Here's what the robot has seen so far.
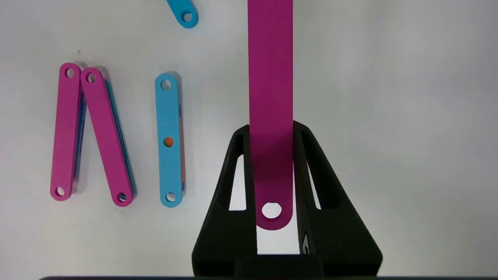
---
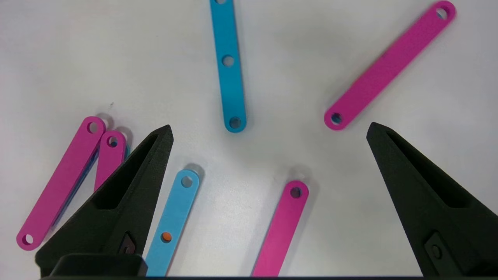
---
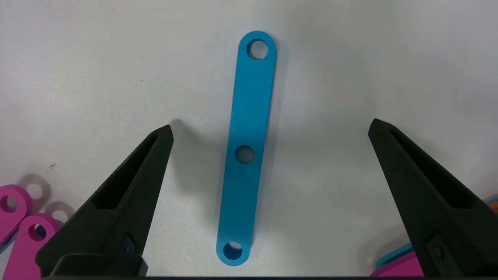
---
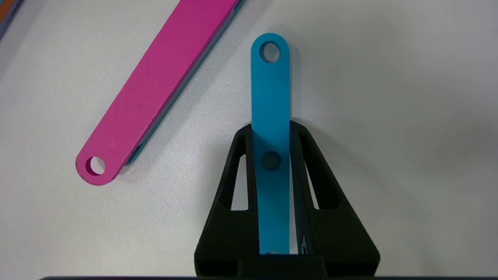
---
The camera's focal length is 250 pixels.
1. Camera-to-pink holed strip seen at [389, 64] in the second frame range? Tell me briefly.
About 0.20 m from the camera.
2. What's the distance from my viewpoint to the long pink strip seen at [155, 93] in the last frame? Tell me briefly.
Close to 0.11 m.
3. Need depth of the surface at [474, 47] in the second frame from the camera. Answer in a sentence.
The camera is 0.21 m from the surface at [474, 47] in the second frame.
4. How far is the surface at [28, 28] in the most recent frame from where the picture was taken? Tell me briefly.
Maybe 0.12 m.
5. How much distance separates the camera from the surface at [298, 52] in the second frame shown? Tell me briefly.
I'd estimate 0.21 m.
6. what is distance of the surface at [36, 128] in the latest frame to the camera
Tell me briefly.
Its depth is about 0.13 m.
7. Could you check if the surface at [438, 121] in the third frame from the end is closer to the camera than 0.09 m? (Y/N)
N.
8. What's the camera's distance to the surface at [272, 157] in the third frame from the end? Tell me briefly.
About 0.21 m.
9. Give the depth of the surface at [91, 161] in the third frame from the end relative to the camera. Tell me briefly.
Depth: 0.22 m.
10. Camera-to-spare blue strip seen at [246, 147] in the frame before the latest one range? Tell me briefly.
Estimated at 0.13 m.
